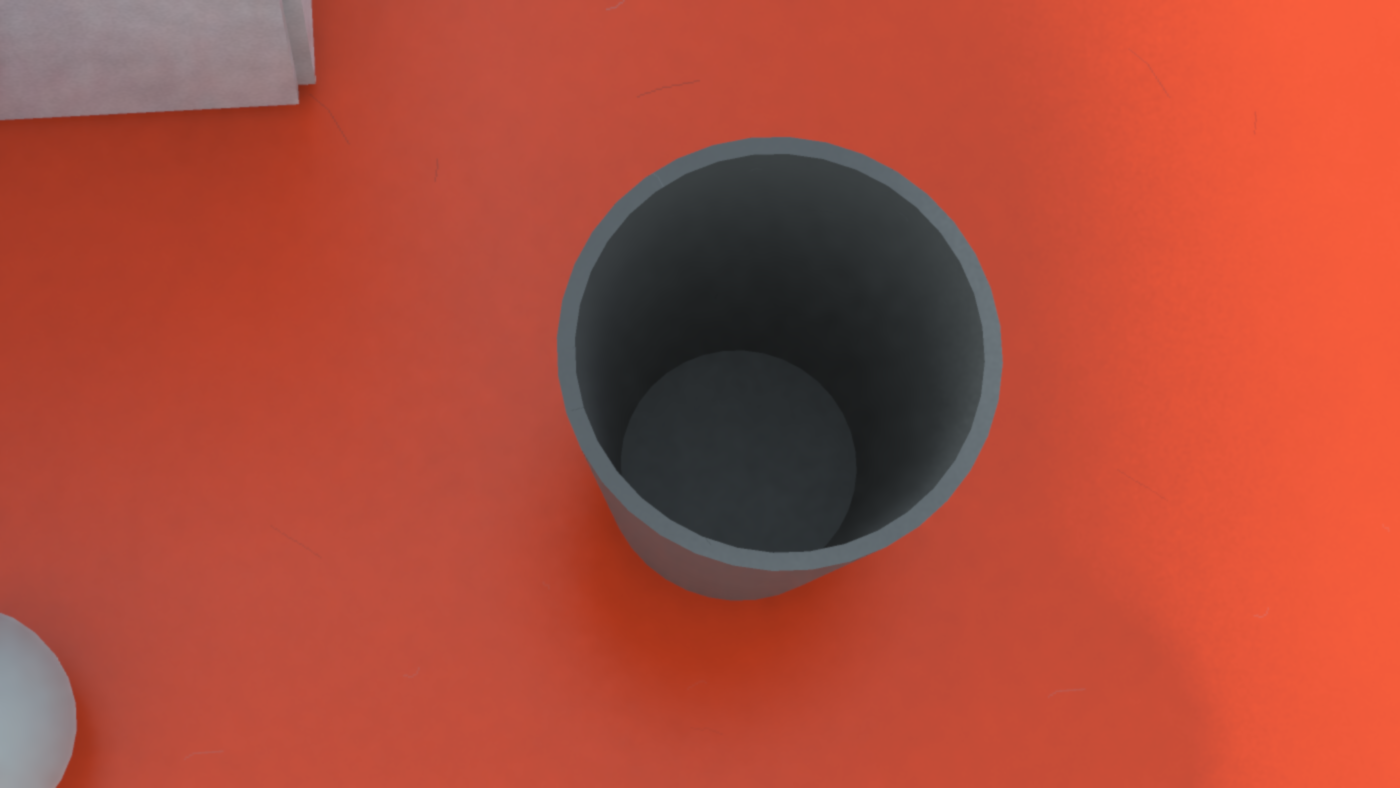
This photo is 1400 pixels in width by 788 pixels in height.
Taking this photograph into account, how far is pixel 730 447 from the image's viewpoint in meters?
0.610

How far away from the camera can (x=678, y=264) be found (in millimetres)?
562

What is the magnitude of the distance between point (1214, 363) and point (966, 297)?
0.368 feet

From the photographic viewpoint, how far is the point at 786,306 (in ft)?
1.935

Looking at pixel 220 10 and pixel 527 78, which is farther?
pixel 527 78

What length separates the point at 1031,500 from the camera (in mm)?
615

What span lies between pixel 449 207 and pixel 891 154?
8.9 centimetres

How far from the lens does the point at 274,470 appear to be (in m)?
0.607

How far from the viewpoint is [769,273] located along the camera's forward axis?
57.7 centimetres

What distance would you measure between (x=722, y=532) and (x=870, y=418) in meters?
0.037

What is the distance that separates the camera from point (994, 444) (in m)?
0.617

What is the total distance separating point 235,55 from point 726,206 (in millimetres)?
108

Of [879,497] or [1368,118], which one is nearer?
[879,497]

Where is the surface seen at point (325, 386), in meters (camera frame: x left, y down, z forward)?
(0.073, -0.001, 0.611)

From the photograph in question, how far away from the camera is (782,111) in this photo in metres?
0.630

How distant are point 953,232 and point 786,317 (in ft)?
0.243

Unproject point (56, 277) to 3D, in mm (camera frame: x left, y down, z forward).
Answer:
(125, -23, 613)

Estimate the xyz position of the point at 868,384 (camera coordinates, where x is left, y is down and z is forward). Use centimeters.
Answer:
(-3.2, -0.2, 59.2)

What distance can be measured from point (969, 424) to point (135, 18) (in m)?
0.171

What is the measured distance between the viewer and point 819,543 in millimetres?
606
